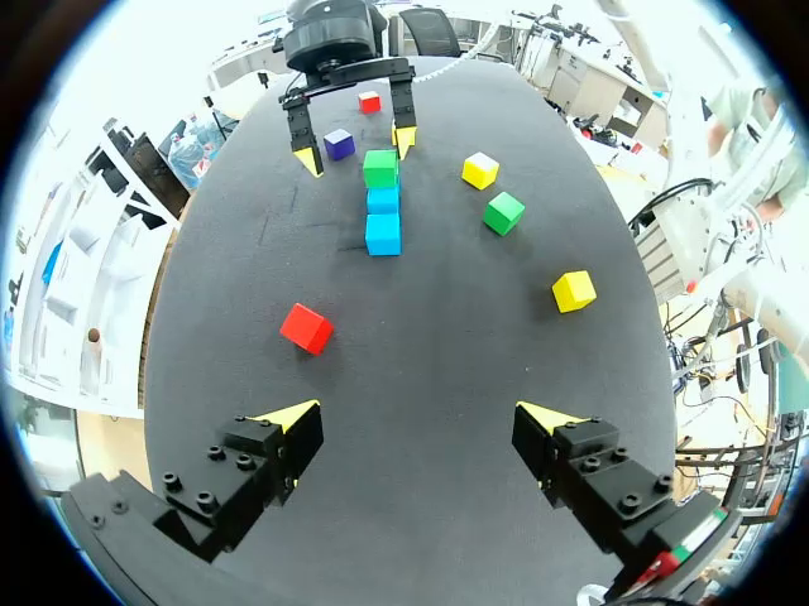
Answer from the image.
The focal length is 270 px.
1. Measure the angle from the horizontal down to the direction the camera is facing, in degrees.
69
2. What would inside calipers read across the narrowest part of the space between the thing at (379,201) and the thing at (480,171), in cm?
8.7
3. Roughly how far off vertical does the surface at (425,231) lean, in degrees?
90
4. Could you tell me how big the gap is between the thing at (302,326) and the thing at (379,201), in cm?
11.4
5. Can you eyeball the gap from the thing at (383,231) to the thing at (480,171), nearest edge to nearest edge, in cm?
11.1
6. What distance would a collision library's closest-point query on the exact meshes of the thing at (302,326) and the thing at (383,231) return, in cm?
7.6
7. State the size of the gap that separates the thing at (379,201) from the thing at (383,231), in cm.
1.3
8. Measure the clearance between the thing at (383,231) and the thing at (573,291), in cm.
15.6
